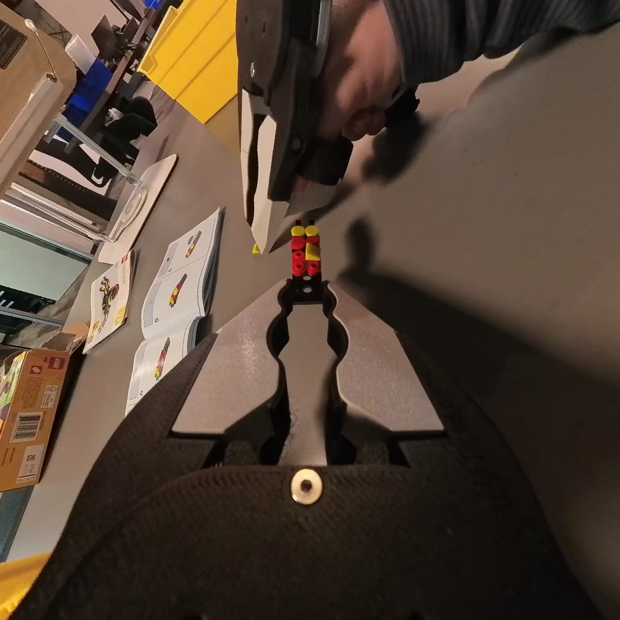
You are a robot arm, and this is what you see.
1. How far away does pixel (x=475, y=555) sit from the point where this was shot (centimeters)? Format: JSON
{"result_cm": 4.2}
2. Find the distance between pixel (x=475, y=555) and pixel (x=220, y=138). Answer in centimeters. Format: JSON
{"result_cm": 47.9}
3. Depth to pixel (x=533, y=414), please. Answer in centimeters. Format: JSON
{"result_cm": 9.7}
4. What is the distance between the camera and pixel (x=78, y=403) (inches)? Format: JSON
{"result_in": 13.0}
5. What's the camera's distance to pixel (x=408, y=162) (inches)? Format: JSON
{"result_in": 6.8}
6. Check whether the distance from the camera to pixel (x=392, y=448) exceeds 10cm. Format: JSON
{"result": false}
